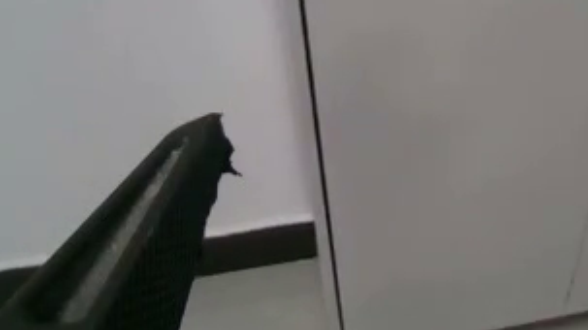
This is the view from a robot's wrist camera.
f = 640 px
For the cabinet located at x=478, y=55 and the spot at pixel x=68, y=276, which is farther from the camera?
The farther one is the cabinet located at x=478, y=55.
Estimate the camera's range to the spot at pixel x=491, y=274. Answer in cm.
Around 50.1 cm.
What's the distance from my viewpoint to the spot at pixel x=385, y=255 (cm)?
I'd estimate 46.5 cm.
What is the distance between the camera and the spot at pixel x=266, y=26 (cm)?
Its depth is about 59.1 cm.
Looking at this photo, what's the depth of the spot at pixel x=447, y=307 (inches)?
I'd say 20.4 in.
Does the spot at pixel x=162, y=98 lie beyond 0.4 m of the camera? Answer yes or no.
yes
